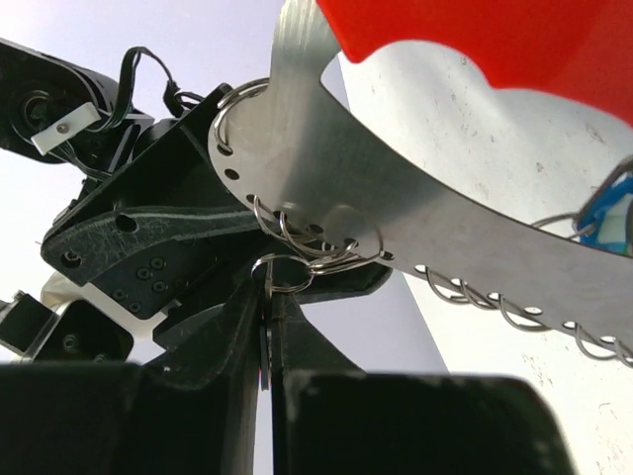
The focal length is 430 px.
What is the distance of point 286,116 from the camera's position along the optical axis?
102 millimetres

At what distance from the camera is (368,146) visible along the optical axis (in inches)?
4.08

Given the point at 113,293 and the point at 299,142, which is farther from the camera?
the point at 113,293

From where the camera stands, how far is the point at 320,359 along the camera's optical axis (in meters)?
0.081

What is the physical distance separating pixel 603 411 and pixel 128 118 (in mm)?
305

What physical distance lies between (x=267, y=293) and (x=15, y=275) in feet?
3.299

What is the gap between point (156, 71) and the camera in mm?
659

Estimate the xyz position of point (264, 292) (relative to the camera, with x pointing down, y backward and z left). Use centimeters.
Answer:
(1.7, -13.2, 1.6)

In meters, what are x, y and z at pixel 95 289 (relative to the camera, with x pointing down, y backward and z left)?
(0.024, -0.194, 0.104)

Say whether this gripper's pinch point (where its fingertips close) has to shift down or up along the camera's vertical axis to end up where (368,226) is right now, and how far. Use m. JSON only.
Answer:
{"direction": "up", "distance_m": 0.022}

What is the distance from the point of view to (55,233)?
0.161m

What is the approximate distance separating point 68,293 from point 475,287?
7.07 inches

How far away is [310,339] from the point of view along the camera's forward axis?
0.092m

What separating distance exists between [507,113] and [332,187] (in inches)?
5.65

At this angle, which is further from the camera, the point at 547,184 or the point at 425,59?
the point at 425,59

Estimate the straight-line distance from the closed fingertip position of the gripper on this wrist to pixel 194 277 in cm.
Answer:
6.0

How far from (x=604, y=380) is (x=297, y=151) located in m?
0.200

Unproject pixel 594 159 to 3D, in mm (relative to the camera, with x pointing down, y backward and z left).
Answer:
(-29, -165, -102)

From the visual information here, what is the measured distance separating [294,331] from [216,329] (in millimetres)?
18

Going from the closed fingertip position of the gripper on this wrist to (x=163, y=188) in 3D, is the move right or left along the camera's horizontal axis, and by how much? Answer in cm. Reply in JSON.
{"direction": "left", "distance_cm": 4.3}

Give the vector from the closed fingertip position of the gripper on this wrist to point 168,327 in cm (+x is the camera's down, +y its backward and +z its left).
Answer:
(2.2, -4.1, 5.0)

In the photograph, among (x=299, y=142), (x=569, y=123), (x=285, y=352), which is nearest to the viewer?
(x=285, y=352)

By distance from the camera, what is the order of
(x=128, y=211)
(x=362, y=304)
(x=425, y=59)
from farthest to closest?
(x=362, y=304) > (x=425, y=59) > (x=128, y=211)

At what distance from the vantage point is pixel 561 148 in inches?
7.22

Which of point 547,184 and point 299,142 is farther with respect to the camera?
point 547,184

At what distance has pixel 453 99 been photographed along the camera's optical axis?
10.90 inches

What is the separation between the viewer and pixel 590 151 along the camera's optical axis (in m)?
0.166
